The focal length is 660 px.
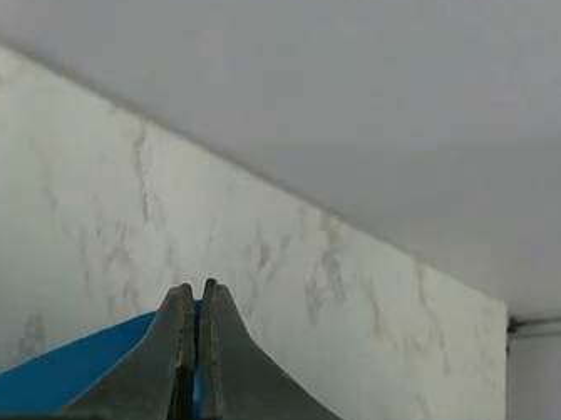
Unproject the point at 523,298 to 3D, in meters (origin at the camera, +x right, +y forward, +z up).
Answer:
(0.337, 0.958, -0.125)

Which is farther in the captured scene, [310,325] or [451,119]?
[310,325]

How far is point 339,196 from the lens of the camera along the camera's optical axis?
75.6cm

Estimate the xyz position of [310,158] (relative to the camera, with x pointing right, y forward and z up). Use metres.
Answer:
(0.029, 0.686, 0.053)

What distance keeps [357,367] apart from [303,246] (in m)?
0.152

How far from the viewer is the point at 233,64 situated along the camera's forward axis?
22.05 inches

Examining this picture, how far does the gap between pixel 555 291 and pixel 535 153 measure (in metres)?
0.358

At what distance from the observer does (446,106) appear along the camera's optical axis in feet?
1.893

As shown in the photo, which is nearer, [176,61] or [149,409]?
[149,409]

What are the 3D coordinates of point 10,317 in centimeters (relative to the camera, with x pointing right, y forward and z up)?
(-22.1, 51.6, -8.8)

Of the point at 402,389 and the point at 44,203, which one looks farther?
the point at 402,389

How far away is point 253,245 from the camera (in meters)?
0.704

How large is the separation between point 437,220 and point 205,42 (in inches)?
14.41

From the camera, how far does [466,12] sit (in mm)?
476

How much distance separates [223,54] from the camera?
21.64 inches

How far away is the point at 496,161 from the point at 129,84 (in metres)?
0.353

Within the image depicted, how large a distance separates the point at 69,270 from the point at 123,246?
2.32 inches

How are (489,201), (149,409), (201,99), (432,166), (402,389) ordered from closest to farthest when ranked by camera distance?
(149,409) → (201,99) → (432,166) → (489,201) → (402,389)

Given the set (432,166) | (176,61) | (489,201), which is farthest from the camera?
(489,201)

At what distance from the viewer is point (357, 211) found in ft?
2.563

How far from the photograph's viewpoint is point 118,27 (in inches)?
20.99

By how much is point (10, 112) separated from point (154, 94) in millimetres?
135

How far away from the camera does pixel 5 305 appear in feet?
1.688
